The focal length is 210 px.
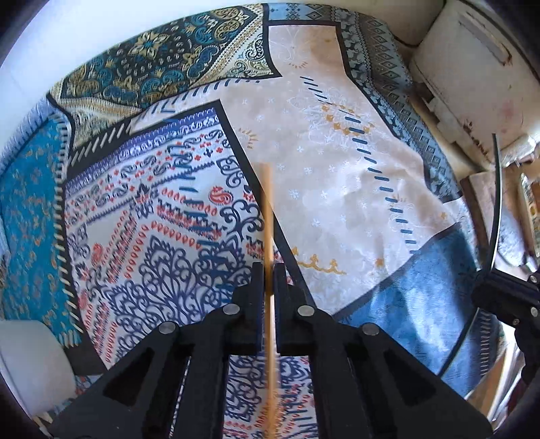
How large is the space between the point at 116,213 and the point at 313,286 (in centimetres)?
15.2

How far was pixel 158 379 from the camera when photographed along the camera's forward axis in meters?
0.04

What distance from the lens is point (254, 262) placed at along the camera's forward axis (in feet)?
0.40

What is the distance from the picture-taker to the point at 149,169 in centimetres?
13.7

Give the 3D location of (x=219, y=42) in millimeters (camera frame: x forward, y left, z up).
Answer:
(151, 52, 179)

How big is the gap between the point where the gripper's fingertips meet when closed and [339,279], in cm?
4.8

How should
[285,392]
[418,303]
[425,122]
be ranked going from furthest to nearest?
1. [425,122]
2. [418,303]
3. [285,392]

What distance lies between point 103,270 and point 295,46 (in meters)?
0.29

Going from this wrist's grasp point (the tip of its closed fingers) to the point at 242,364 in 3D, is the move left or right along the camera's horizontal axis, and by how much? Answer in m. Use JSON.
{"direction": "left", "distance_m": 0.018}

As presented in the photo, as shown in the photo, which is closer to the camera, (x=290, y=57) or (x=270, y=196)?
(x=270, y=196)

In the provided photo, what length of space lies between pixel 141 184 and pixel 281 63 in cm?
19.3

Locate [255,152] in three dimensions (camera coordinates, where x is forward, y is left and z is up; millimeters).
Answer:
(149, 11, 48)

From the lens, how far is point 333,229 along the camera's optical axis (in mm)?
141

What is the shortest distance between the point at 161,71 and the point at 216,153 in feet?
0.42

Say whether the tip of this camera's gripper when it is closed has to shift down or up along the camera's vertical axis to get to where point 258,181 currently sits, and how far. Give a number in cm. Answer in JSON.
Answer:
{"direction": "up", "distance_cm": 5.9}

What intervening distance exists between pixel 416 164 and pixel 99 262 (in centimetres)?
29.0

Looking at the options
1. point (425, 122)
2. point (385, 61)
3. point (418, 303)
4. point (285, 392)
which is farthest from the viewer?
point (425, 122)

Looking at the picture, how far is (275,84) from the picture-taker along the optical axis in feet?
0.57

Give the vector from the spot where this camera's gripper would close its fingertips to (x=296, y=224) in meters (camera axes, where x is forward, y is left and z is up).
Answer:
(0.007, -0.018, 0.030)

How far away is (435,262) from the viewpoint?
0.477 ft

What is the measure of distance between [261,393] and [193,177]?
0.526ft

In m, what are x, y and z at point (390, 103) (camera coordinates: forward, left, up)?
(0.198, -0.149, 0.142)

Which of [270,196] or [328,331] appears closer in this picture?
[328,331]

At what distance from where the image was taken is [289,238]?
0.14 metres

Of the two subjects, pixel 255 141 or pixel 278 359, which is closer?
pixel 278 359

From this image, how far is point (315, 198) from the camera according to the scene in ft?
0.47

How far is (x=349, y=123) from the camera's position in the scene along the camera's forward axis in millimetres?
160
